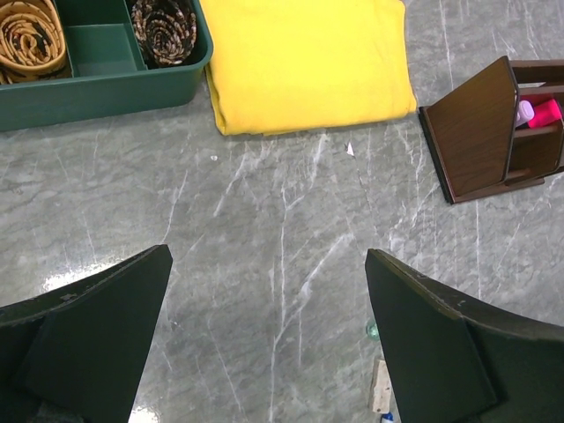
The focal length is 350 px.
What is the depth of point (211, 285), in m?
0.357
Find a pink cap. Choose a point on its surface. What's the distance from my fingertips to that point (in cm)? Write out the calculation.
Where the fingertips would meet: pixel (267, 254), depth ≈ 14.9 cm
Pink cap: pixel (547, 112), depth ≈ 42.1 cm
Forward = object depth − fingertip depth = 42.1 − 14.9 = 27.2 cm
Right of the fingertips ≈ 33.6 cm
Down from the fingertips ≈ -14.3 cm
Straight-line distance = √(forward² + right² + down²) = √(27.2² + 33.6² + (-14.3)²) = 45.5 cm
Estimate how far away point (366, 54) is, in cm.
45.0
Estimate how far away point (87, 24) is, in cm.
36.9
